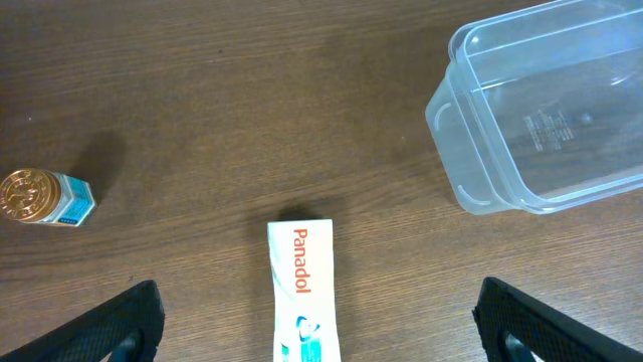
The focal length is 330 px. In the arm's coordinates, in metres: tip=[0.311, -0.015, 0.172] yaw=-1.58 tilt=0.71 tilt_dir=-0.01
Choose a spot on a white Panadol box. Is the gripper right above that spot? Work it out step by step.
White Panadol box: pixel (301, 292)
Going straight down, the gripper lands at: (321, 279)
Offset right in the image ≈ -0.014 m
Offset up in the image ≈ -0.009 m
Image right, in the arm's axes = (cos(yaw), sin(yaw)) = (cos(-1.58), sin(-1.58)) = (-0.009, -1.000)
Image up, in the arm's axes = (-sin(yaw), cos(yaw)) = (1.000, -0.009)
Move = offset right × image right + offset up × image up = -0.014 × (-0.009, -1.000) + (-0.009) × (1.000, -0.009) = (-0.009, 0.014) m
Goal = tip + move = (0.311, -0.015) + (-0.009, 0.014) = (0.302, -0.001) m
Distance to move = √((-0.009)² + 0.014²) = 0.017 m
Lined up (within 0.02 m)? 0.017 < 0.02, so yes
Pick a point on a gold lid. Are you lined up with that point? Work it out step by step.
Gold lid: pixel (40, 196)
Going straight down, the gripper lands at: (321, 279)
Offset right in the image ≈ -0.202 m
Offset up in the image ≈ 0.055 m
Image right, in the arm's axes = (cos(yaw), sin(yaw)) = (cos(-1.58), sin(-1.58)) = (-0.009, -1.000)
Image up, in the arm's axes = (-sin(yaw), cos(yaw)) = (1.000, -0.009)
Move = offset right × image right + offset up × image up = -0.202 × (-0.009, -1.000) + 0.055 × (1.000, -0.009) = (0.057, 0.202) m
Goal = tip + move = (0.311, -0.015) + (0.057, 0.202) = (0.368, 0.187) m
Distance to move = √(0.057² + 0.202²) = 0.210 m
Lined up (within 0.02 m)? 0.210 ≥ 0.02, so no
